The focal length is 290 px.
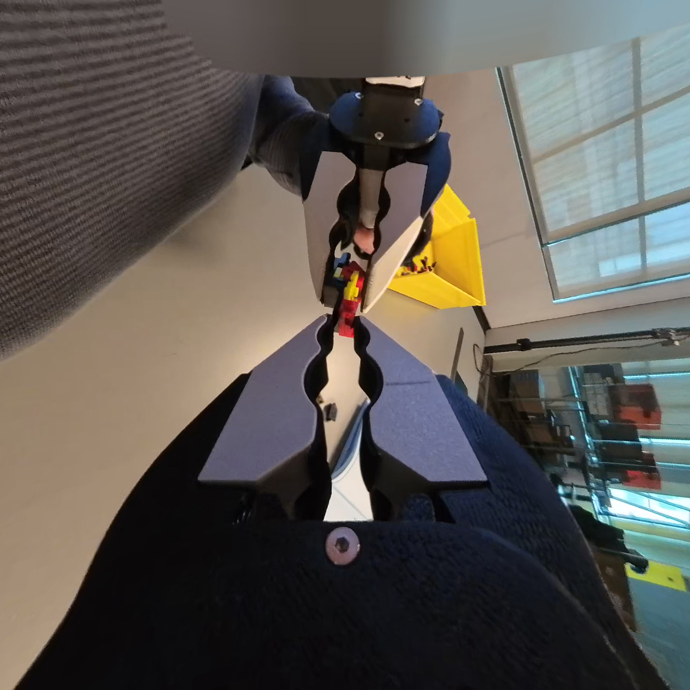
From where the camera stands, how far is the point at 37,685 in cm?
4.0

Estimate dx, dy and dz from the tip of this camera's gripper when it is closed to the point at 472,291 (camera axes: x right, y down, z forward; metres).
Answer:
(0.293, -0.108, 0.513)

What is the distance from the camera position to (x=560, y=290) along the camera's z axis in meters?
3.069

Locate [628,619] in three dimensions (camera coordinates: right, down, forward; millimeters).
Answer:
(2577, 2492, 2633)

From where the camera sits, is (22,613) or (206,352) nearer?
(22,613)

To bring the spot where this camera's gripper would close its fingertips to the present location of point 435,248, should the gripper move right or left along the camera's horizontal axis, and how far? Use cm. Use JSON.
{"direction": "right", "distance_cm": 22.7}

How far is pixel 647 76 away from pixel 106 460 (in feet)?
10.656

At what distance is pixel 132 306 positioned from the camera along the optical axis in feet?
0.768

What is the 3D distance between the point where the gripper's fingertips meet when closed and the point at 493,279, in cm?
349.3

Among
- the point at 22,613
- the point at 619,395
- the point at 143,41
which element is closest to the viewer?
the point at 143,41

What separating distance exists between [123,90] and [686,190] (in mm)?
3552

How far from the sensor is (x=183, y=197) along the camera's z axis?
0.623 feet

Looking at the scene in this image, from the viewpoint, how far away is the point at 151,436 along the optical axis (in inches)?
9.11

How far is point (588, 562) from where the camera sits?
0.168 ft

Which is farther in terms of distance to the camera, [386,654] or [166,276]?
[166,276]

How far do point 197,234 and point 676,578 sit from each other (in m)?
6.431

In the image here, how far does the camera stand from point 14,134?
0.095 meters

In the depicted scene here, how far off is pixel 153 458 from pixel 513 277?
11.614 feet

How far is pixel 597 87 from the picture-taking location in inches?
77.67

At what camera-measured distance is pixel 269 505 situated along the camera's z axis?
2.34 inches

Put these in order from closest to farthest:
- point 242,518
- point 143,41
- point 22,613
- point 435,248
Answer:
point 242,518 → point 143,41 → point 22,613 → point 435,248

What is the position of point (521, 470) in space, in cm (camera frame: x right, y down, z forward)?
(4.0, 2.9, 6.6)

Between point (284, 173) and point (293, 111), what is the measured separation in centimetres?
4.8

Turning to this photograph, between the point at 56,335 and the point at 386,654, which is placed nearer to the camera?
the point at 386,654

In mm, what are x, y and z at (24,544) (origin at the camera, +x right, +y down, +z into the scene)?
(-194, 121, 176)

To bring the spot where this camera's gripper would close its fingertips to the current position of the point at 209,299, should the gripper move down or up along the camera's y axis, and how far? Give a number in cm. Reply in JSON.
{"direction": "up", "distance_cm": 3.1}

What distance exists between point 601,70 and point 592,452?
4.101 m
